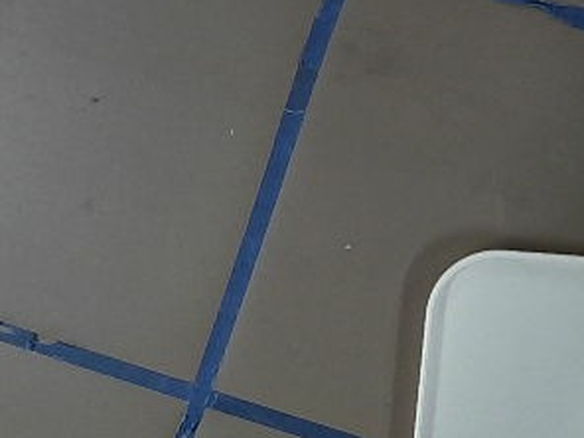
the point at <202, 216> distance from viewpoint (meters): 0.45
range the point at <83, 356> to the point at <375, 235> (meters): 0.16
lens-to-point at <83, 356> distance (meters): 0.47
